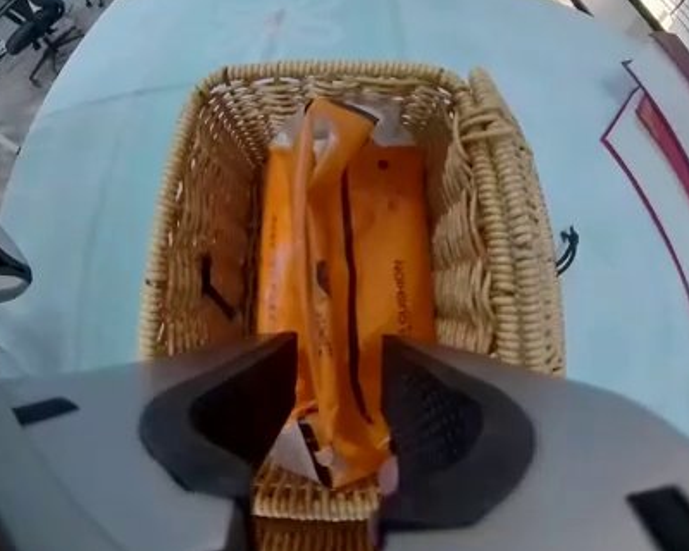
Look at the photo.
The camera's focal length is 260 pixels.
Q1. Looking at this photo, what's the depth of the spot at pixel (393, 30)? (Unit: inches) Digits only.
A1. 7.2

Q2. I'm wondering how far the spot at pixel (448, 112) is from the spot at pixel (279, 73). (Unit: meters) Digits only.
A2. 0.075

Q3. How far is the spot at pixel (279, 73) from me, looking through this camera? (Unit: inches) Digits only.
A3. 3.3

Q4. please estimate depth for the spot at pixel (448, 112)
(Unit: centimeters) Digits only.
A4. 9.1

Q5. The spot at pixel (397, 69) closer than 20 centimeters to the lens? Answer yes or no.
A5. Yes.

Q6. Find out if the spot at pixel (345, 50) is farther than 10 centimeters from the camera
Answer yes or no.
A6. Yes.

